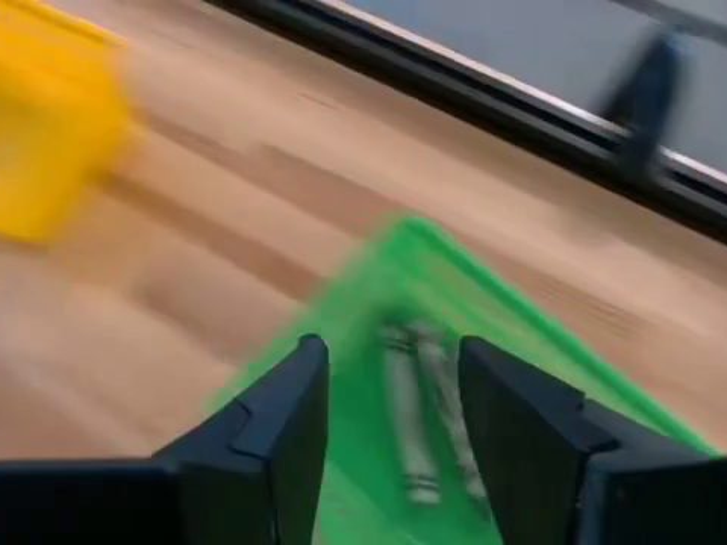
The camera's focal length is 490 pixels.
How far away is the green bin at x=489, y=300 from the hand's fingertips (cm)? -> around 10.0 cm
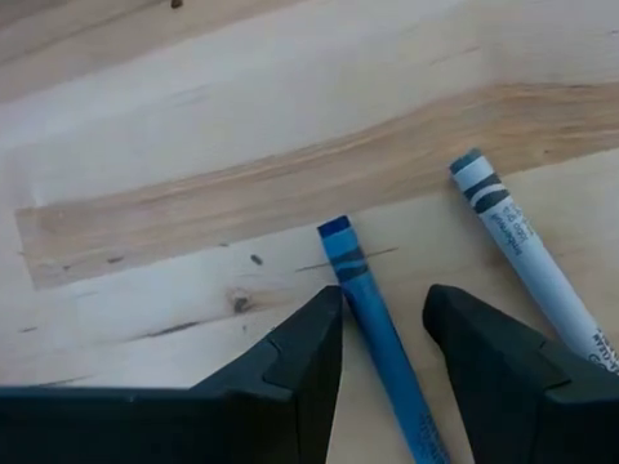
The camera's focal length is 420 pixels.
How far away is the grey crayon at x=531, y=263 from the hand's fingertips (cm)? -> around 3.6 cm
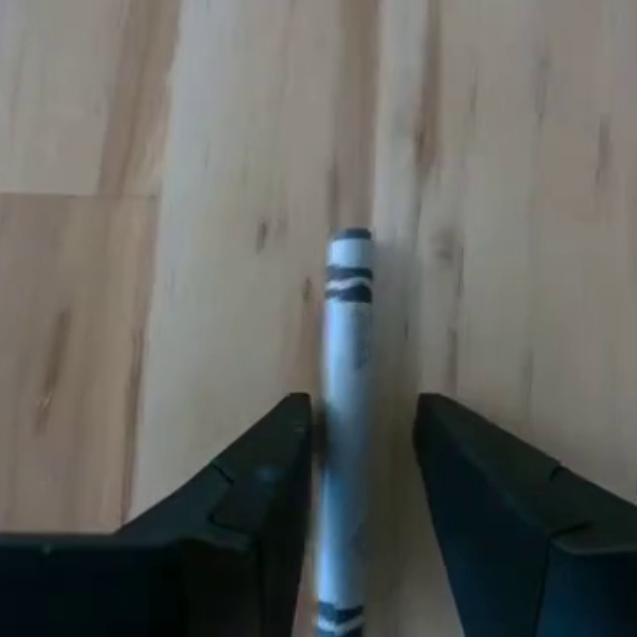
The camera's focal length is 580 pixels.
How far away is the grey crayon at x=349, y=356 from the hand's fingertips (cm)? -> around 1.4 cm
